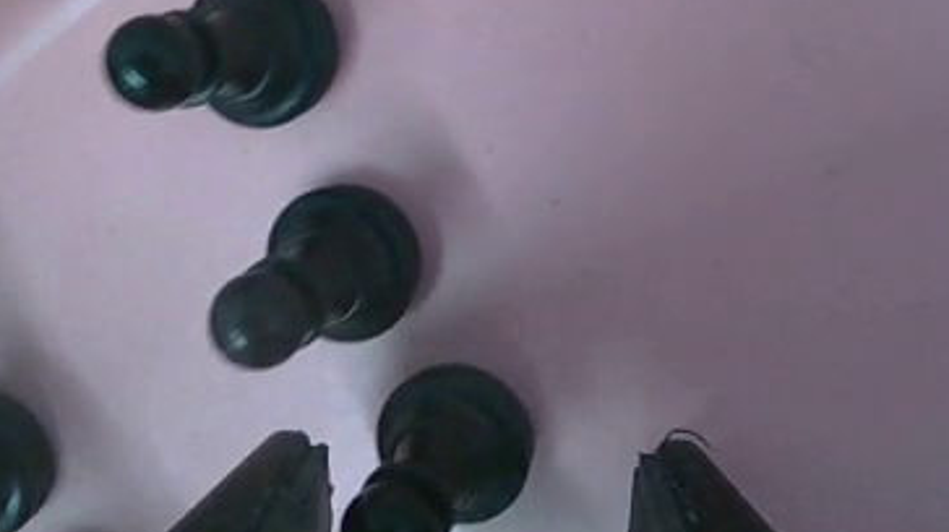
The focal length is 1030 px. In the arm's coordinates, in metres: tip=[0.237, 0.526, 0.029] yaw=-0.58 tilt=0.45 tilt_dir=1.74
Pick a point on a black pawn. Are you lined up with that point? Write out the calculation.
Black pawn: at (457, 434)
Going straight down, the gripper lands at: (489, 493)
Offset right in the picture ≈ -0.003 m
Offset up in the picture ≈ 0.005 m
Picture right, in the arm's axes = (cos(yaw), sin(yaw)) = (cos(-0.58), sin(-0.58)) = (0.836, -0.548)
Picture up, in the arm's axes = (-sin(yaw), cos(yaw)) = (0.548, 0.836)
Move = offset right × picture right + offset up × picture up = -0.003 × (0.836, -0.548) + 0.005 × (0.548, 0.836) = (0.000, 0.006) m
Target = tip + move = (0.237, 0.526) + (0.000, 0.006) = (0.237, 0.532) m
Distance to move = √(0.000² + 0.006²) = 0.006 m
Lined up (within 0.02 m)? 0.006 < 0.02, so yes
